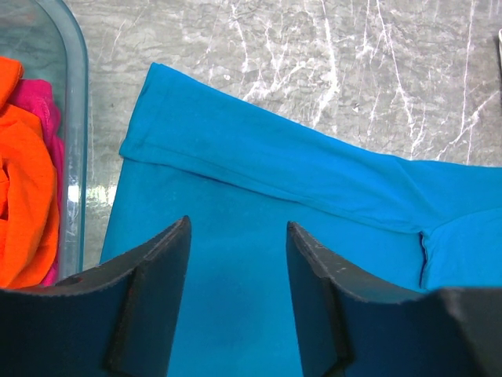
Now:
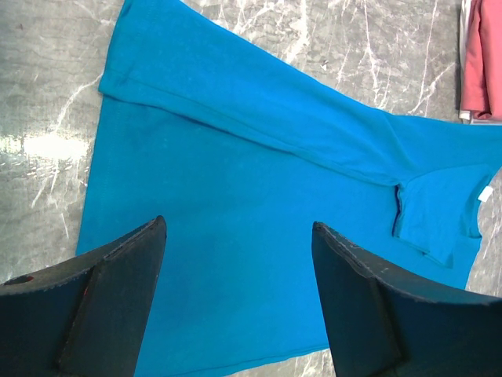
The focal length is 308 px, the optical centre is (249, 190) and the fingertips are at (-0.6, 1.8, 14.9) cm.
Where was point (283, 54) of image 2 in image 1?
[316, 102]
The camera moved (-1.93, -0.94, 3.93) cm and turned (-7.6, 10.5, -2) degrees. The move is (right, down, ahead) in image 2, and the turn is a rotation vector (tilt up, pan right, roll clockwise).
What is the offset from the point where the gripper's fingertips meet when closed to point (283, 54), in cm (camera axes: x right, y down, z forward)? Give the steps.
Same point in image 1: (316, 102)
Lens distortion: small
Without the rotation = (316, 102) rotated by (7.6, -10.5, 2) degrees = (264, 60)
Disparity in x = 264 - 283 = -19 px
Pixels from centre = 264 - 249 = 15 px
Depth = (focal length * move right - pixels from centre * move ahead) / disparity = (308 * (-1.93) - 15 * 3.93) / (-19) = (-594.44 - 58.95) / (-19) = -653.39 / (-19) = 34.4 cm
Right of the camera = (x - centre x) * depth / focal length = (283 - 249) * 34.4 / 308 = 3.8 cm
Down from the camera = (y - centre y) * depth / focal length = (54 - 190) * 34.4 / 308 = -15.2 cm
From the fingertips = (right, down, depth) - fingertips = (3.8, -15.2, 34.4) - (-0.6, 1.8, 14.9) = (4.4, -17.0, 19.5) cm
If I closed now, would that point be between the fingertips? no
